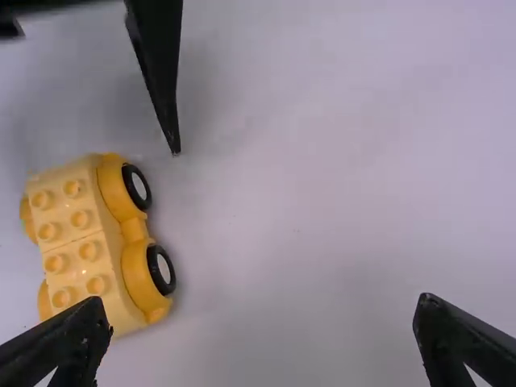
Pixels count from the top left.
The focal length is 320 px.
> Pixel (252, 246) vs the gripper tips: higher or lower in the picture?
In the picture, pixel (252, 246) appears higher than the gripper tips.
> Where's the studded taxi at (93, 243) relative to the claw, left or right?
I'd say left.
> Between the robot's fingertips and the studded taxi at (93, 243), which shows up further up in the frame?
In the frame, the studded taxi at (93, 243) appears further up.
